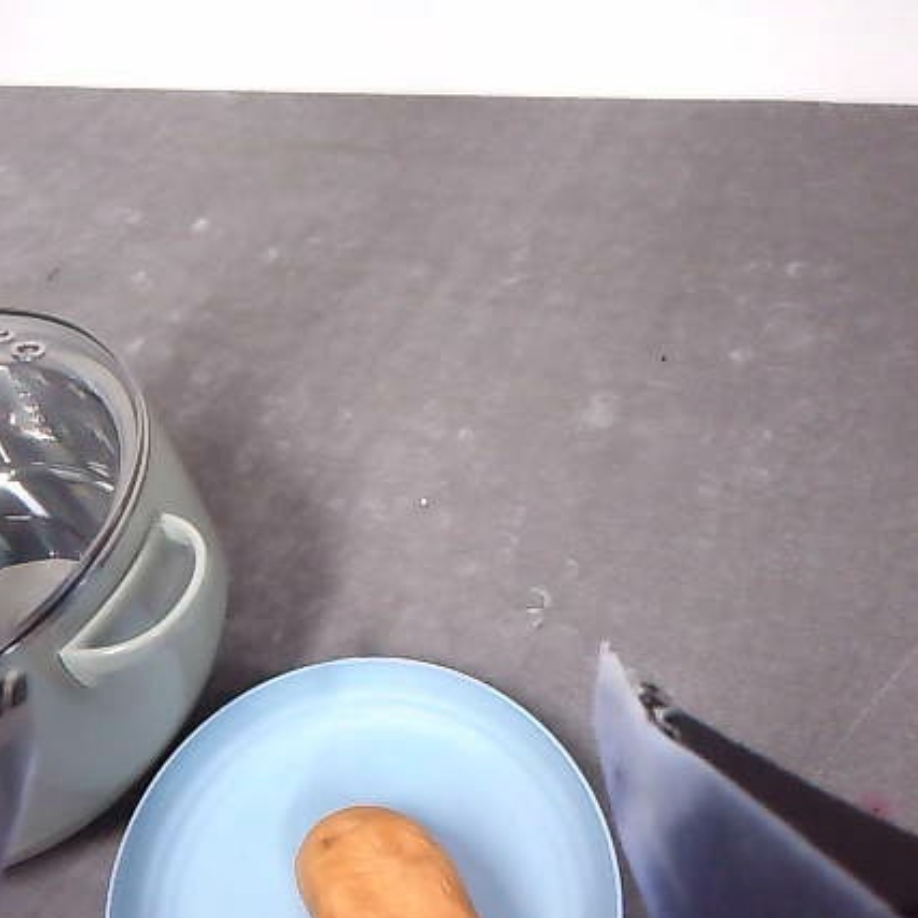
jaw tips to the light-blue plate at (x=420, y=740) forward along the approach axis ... 9.6in
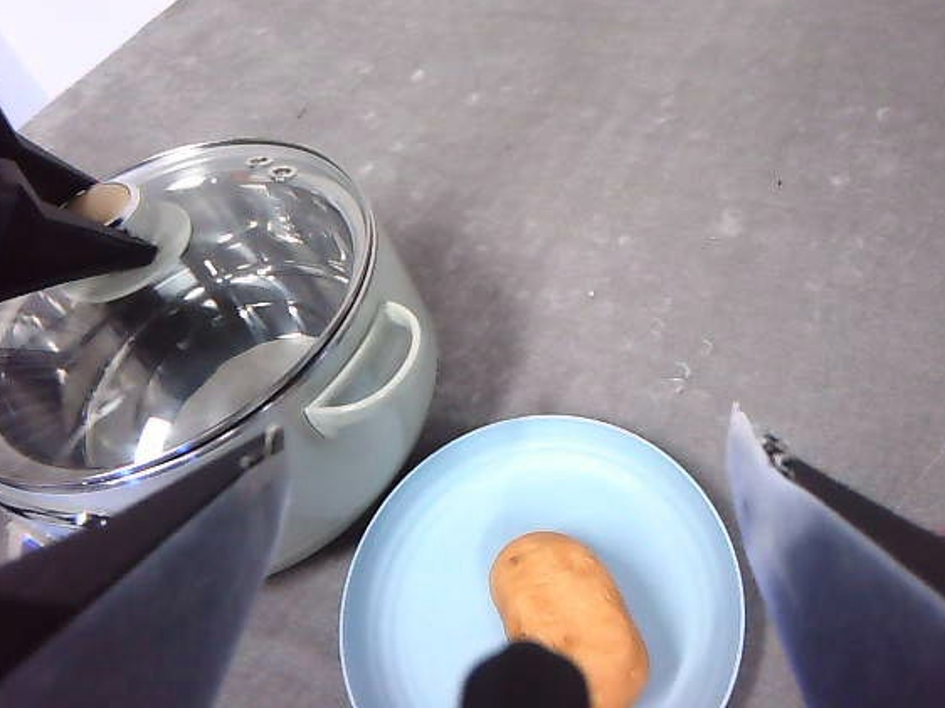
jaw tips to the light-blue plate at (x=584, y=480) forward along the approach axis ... 9.6in
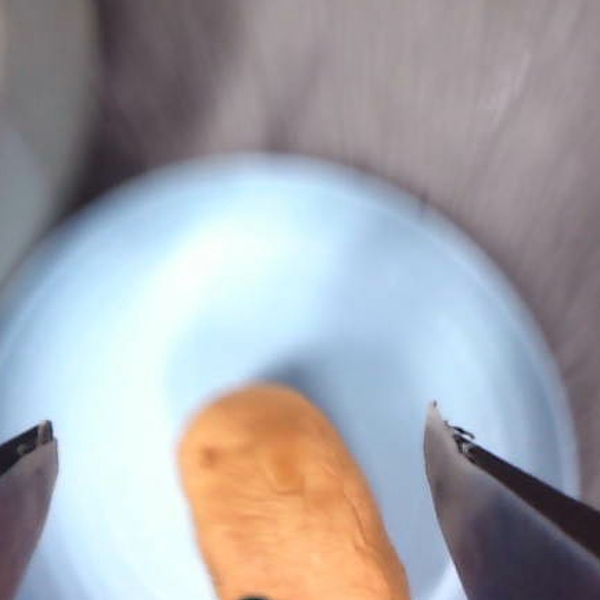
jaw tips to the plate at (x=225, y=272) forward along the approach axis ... 4.1in
